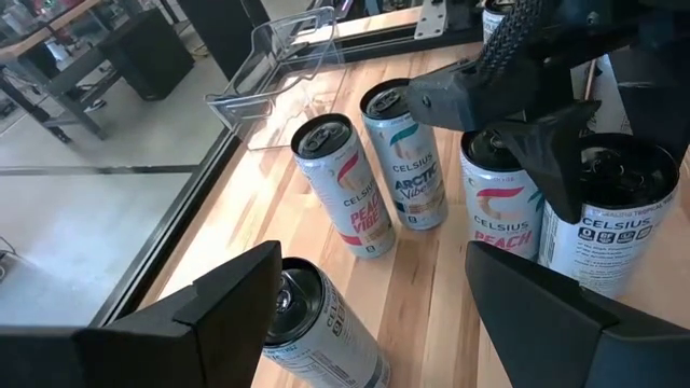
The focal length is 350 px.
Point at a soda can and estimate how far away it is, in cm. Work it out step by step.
Position in the image: (327, 146)
Opposite edges: (319, 198), (373, 175)
Size in pixels = √((373 - 319)² + (198 - 175)²) = 59 px
Actual size ≈ 5.1 cm
Distance = focal length · actual size / size in pixels = 350 · 5.1 / 59 = 30.3 cm
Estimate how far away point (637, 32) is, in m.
0.159
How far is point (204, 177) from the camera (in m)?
0.556
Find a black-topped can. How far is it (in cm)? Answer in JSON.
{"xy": [504, 198], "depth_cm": 21.9}
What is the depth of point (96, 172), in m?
2.777
